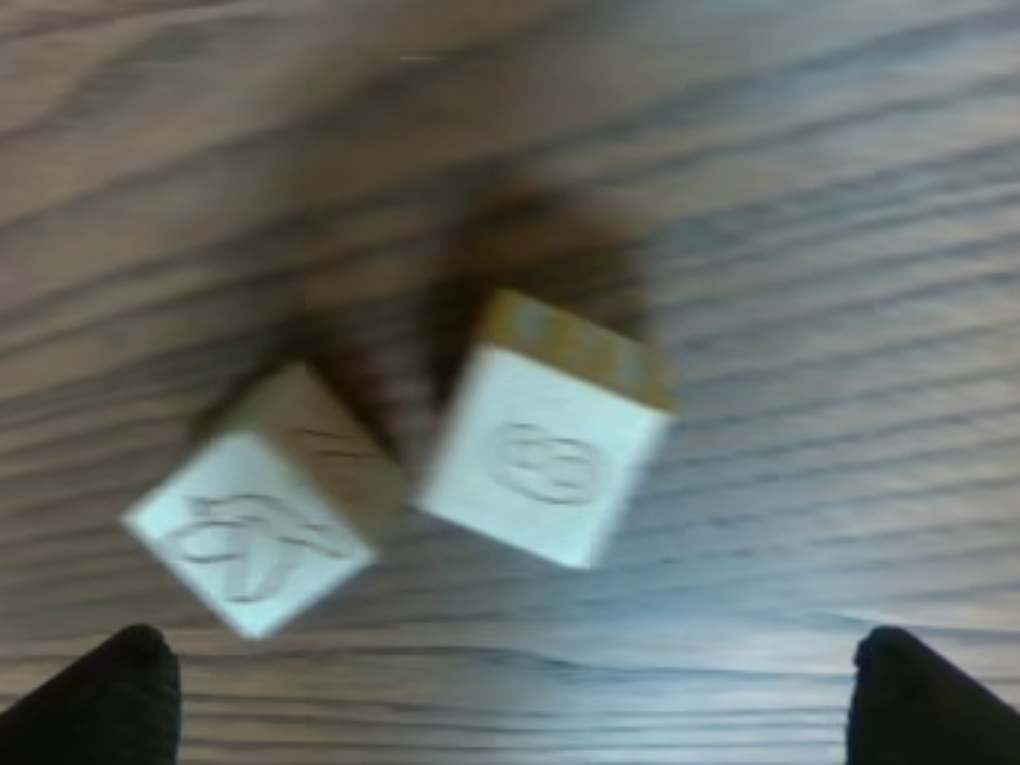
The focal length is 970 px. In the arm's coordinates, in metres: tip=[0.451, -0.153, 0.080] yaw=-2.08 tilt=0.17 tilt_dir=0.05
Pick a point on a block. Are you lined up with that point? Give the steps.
Block: at (268, 517)
Going straight down, the gripper lands at: (525, 454)
Error right in the image ~ -0.041 m
Error up in the image ~ -0.013 m
Image right, in the arm's axes = (cos(yaw), sin(yaw)) = (cos(-2.08), sin(-2.08)) = (-0.487, -0.873)
Image up, in the arm's axes = (-sin(yaw), cos(yaw)) = (0.873, -0.487)
Move = error right * image right + error up * image up = -0.041 * (-0.487, -0.873) + (-0.013) * (0.873, -0.487) = (0.009, 0.042) m
Goal = tip + move = (0.451, -0.153) + (0.009, 0.042) = (0.460, -0.111) m
Distance to move = sqrt(0.009**2 + 0.042**2) = 0.043 m
Lined up (within 0.02 m)? 0.043 >= 0.02, so no
